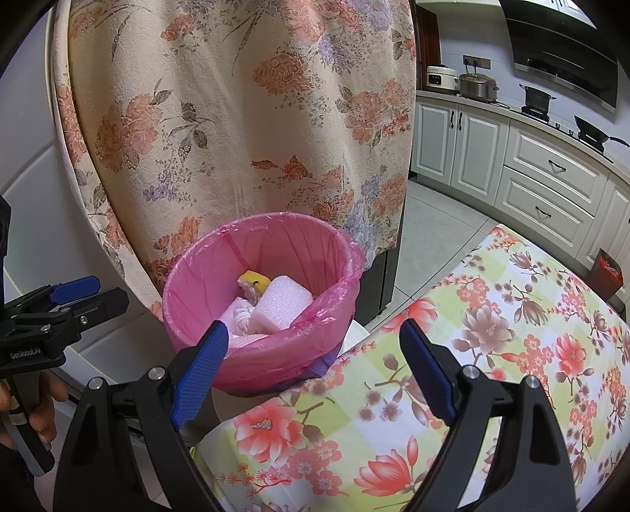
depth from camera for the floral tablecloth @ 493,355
About 0.216 meters.
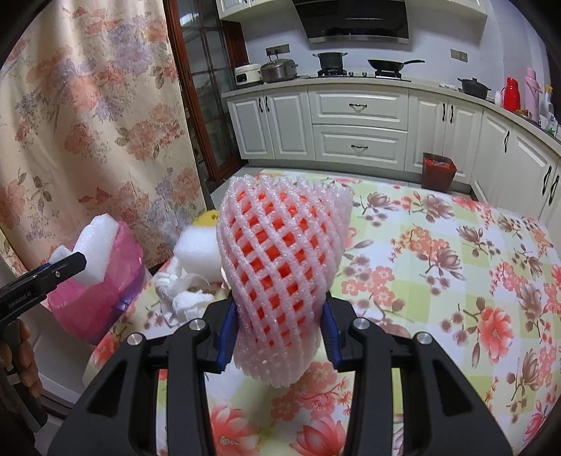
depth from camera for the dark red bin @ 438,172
About 1.096 meters.
